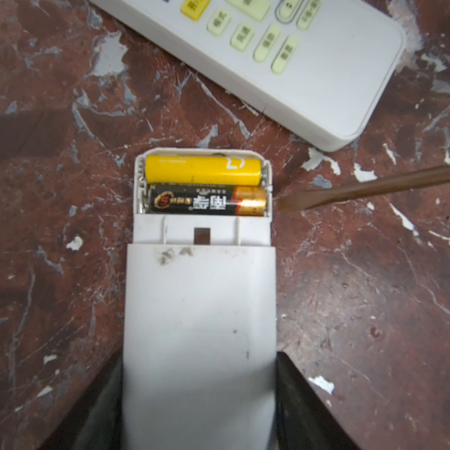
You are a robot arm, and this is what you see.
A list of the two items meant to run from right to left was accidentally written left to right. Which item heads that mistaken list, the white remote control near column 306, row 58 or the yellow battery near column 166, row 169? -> the yellow battery
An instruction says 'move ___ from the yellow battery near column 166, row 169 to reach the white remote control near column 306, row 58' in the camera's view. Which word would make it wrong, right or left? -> left
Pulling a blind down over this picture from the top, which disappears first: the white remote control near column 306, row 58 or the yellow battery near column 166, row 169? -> the white remote control
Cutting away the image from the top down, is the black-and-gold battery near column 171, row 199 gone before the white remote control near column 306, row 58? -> no
